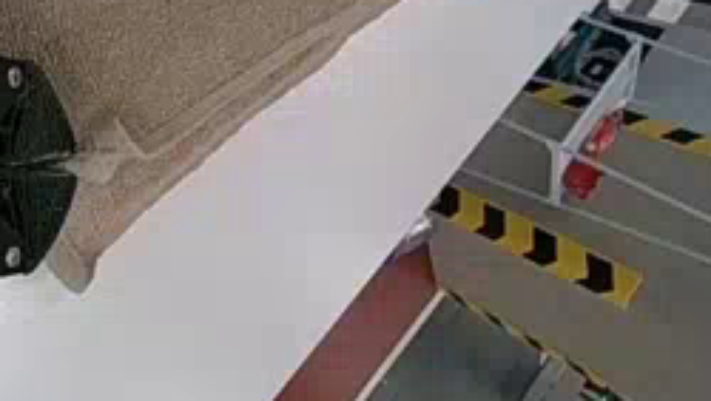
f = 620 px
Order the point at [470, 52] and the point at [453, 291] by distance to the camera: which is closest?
the point at [470, 52]
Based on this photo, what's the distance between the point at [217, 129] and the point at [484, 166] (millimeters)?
2197 millimeters
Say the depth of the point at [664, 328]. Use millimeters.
2061 millimeters
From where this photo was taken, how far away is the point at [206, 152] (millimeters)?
288 millimeters
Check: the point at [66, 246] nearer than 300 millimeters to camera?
yes
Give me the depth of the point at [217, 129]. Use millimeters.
288 millimeters
